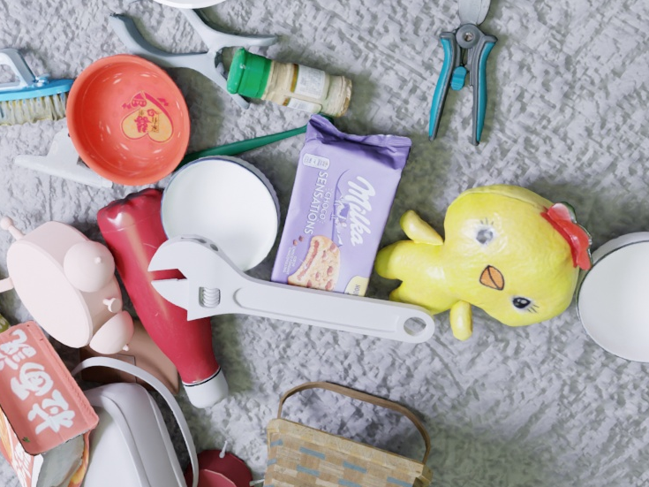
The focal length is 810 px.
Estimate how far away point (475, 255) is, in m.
0.685
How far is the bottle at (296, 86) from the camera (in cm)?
73.7
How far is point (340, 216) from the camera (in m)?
0.742
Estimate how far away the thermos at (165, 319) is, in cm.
84.3
